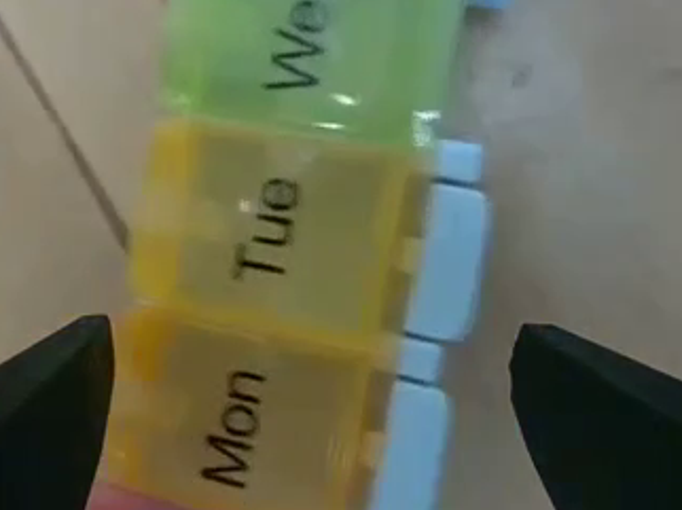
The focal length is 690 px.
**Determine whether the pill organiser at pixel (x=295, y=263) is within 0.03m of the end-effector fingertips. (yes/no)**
yes

